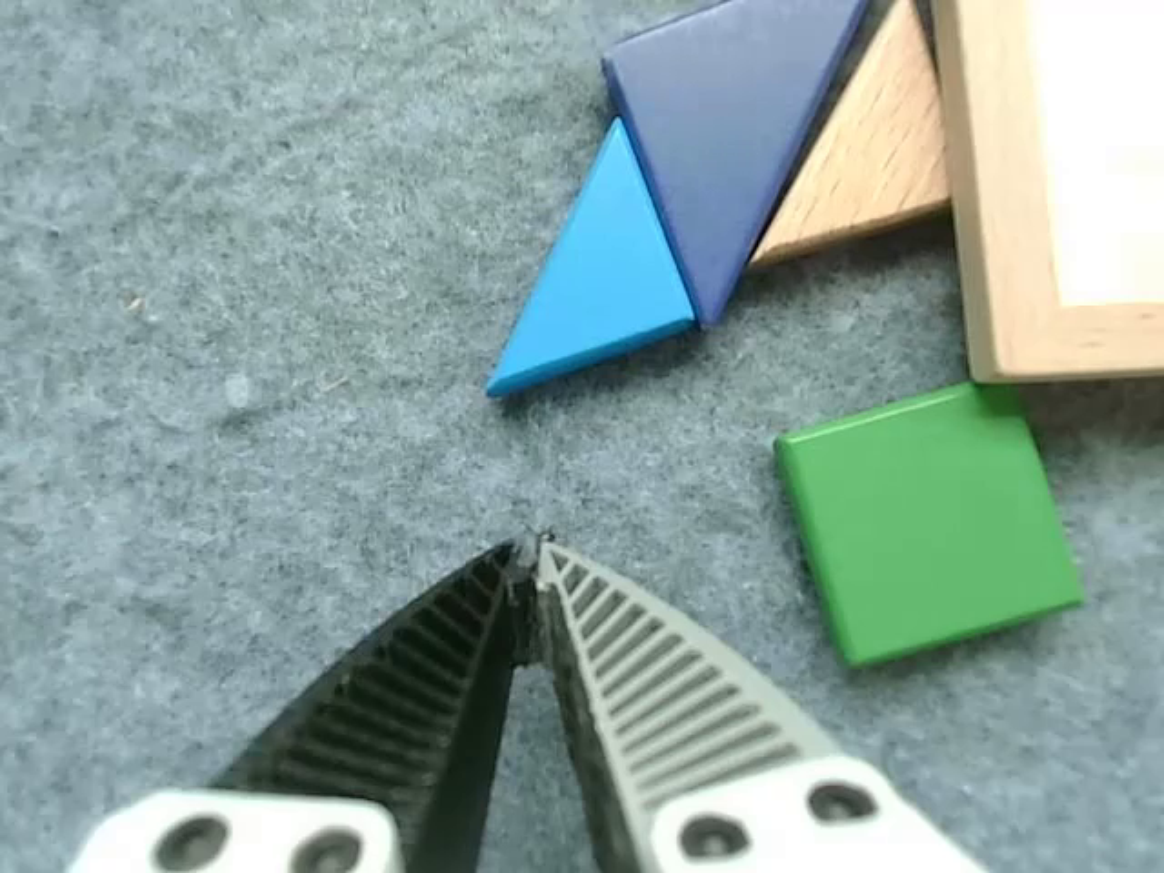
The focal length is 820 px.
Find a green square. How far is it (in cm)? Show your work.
Location: (928, 519)
Opposite edges: (806, 557), (1047, 486)
Size in the image = √((1047 - 806)² + (557 - 486)²) = 251 px
True size ≈ 3.5 cm
Distance from the camera = focal length × true size / size in the image = 820 × 3.5 / 251 = 11.4 cm
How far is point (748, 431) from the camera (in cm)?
13.1
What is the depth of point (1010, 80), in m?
0.121
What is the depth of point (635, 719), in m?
0.088
